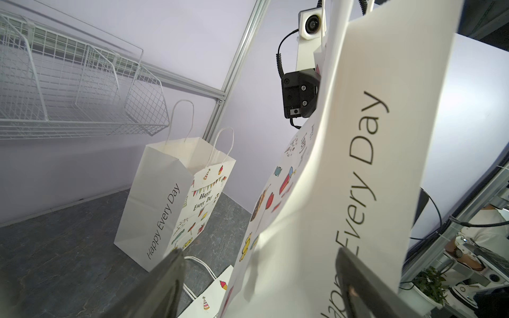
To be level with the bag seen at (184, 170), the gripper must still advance 26.4 cm.
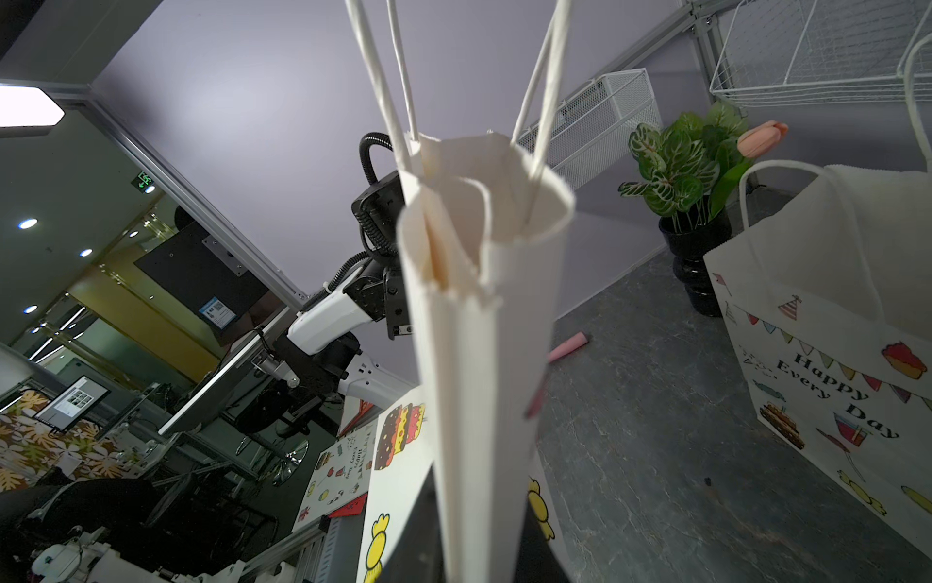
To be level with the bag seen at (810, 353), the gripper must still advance 15.8 cm.
